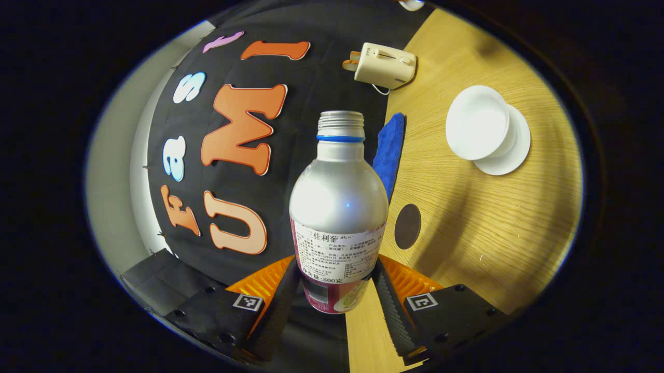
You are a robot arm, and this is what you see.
As seen in the photo, which lies farther from the camera: the surface at (436, 221) or the blue cloth seen at (389, 153)? Reply in plain English.
Between the surface at (436, 221) and the blue cloth seen at (389, 153), the object deeper in the scene is the blue cloth seen at (389, 153).
What's the depth of the surface at (290, 243) in this frame? Reply in plain English.
Seen from the camera, the surface at (290, 243) lies at a depth of 59.1 cm.
What's the depth of the surface at (305, 73) in this frame? Reply in plain English.
Along the camera's viewing axis, the surface at (305, 73) is 46.9 cm out.
How far is the surface at (238, 149) beyond the surface at (444, 252) as seen from the camera? Reply in plain English.
Along the optical axis, the surface at (238, 149) is offset behind the surface at (444, 252) by 33.5 cm.
i need the depth for the surface at (416, 218)
Reply in plain English.
The distance between the lens and the surface at (416, 218) is 25.3 cm.
Let me know whether the surface at (441, 240) is farther from the camera than 32 cm. Yes or no?
No.
Roughly how far is the blue cloth seen at (389, 153) from the surface at (441, 240) in the actual scene? Reply in plain English.
The straight-line distance between the blue cloth seen at (389, 153) and the surface at (441, 240) is 27.9 cm.
Can you measure the surface at (238, 149) to the surface at (290, 243)? Reply in plain English.
distance from the surface at (238, 149) to the surface at (290, 243) is roughly 43.9 cm
